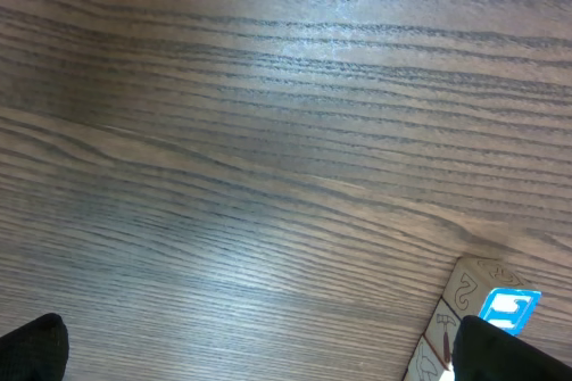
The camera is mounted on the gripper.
tool tip to the lettered block at (x=489, y=293):
16 cm
